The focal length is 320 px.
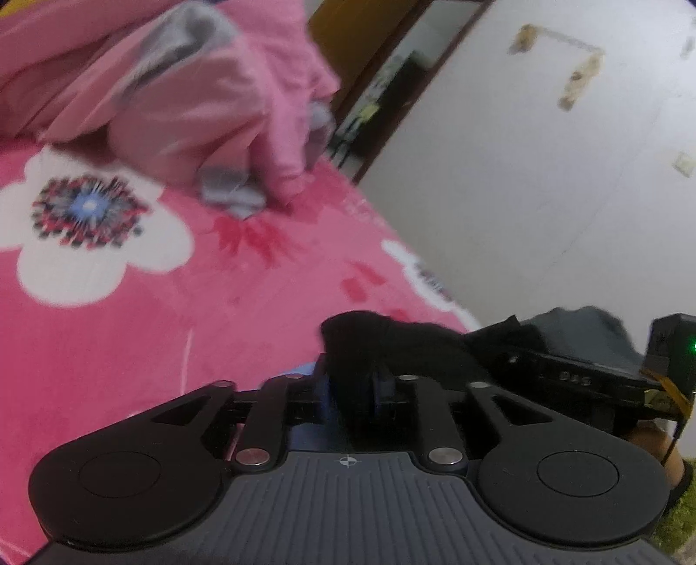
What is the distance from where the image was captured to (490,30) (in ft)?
4.27

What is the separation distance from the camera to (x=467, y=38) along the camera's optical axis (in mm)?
1420

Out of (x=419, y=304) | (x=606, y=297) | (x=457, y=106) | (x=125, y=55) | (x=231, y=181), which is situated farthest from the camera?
(x=457, y=106)

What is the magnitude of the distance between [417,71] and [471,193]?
5.167 ft

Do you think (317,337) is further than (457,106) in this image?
No

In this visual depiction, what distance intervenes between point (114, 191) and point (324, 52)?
2019 mm

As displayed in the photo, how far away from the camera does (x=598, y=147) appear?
92.9 cm

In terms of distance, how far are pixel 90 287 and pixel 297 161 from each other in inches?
13.49

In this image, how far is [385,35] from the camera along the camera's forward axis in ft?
6.29

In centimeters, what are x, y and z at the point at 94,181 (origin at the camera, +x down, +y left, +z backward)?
(-11.6, 27.8, -26.1)

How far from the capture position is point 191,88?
0.27 metres

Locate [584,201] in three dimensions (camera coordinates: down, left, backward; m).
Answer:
(-0.329, -0.899, -0.986)

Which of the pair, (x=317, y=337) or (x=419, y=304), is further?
(x=419, y=304)

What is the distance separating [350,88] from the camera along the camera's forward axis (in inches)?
85.54

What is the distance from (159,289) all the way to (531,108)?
5.156 feet

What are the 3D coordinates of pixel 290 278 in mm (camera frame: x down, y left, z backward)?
(-10, 65, -356)

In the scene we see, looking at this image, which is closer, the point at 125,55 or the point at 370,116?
the point at 125,55

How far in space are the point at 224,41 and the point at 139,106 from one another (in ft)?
0.38

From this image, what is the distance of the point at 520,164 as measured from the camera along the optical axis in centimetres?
119.9

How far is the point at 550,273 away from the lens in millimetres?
1080

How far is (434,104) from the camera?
61.96 inches

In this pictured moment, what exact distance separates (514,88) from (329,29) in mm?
1186

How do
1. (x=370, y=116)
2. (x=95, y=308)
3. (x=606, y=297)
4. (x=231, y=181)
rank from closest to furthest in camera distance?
(x=95, y=308), (x=231, y=181), (x=606, y=297), (x=370, y=116)
